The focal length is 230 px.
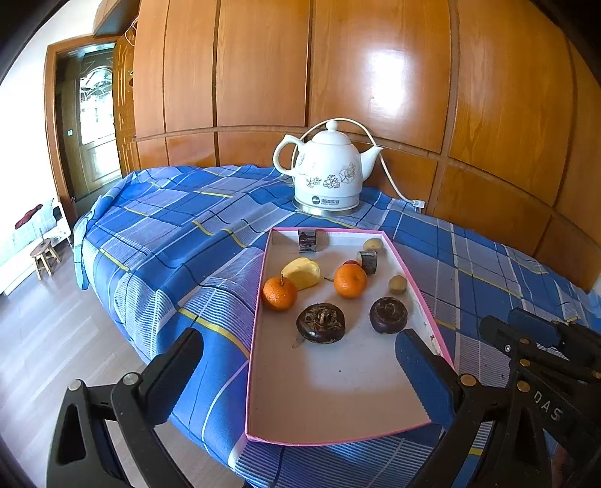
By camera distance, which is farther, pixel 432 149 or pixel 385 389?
pixel 432 149

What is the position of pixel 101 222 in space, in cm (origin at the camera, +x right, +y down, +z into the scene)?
(-55.0, -11.1, 46.3)

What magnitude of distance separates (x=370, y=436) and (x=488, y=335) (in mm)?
115

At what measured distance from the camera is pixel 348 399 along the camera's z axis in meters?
0.179

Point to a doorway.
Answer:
(94, 112)

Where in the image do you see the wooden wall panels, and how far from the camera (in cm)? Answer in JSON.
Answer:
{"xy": [375, 75], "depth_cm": 41.5}

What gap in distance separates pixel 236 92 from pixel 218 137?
197 millimetres

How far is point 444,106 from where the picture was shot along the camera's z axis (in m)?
0.378

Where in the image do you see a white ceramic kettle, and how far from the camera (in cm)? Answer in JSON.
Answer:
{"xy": [326, 175], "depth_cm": 42.5}

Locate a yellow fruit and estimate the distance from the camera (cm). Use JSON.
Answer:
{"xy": [301, 273], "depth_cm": 28.9}

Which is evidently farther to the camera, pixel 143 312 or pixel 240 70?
pixel 240 70

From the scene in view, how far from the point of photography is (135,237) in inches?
15.55

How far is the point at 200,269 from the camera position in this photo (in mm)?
306

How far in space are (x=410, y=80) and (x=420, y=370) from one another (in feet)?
2.020

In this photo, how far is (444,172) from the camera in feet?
1.558

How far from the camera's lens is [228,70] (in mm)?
564

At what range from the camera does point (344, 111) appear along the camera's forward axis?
51.2 cm

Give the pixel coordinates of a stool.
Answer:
[41, 255]

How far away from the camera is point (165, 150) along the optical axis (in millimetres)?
919

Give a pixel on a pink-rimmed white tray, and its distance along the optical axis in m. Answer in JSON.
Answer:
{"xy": [338, 390], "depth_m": 0.187}

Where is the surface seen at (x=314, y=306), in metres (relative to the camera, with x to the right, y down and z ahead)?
(0.017, 0.047, 0.239)

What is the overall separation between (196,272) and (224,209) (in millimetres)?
204

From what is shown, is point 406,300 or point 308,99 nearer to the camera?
point 406,300
